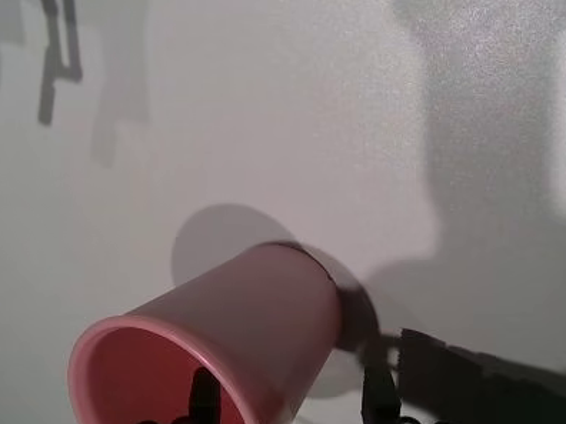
Need to know the nearer one: pixel (85, 234) or the cup at (240, 339). Reply in plain English.
The nearer to the camera, of pixel (85, 234) and the cup at (240, 339), is the cup at (240, 339).
Can you estimate how far the cup at (240, 339) is from pixel (565, 64) (millimetres)? A rough figure will do. Reply in plain English.
From pixel (565, 64) to the cup at (240, 339) it is 117 mm.
whats closer to the camera pixel (565, 64) or pixel (302, 17)
Reply in plain English.
Between pixel (565, 64) and pixel (302, 17), the one closer to the camera is pixel (565, 64).
does pixel (77, 66) sit closer to the lens than pixel (509, 383) does
No
Estimate how far from the lens pixel (466, 92) is. In millimetres, please. A rough figure will do. Reply in plain English.
Measured from the camera, pixel (466, 92) is 172 mm away.
Give me the depth of pixel (513, 360). In millimetres, please. A rough figure will do. Reply in plain English.
In this image, the depth of pixel (513, 360) is roughly 189 mm.
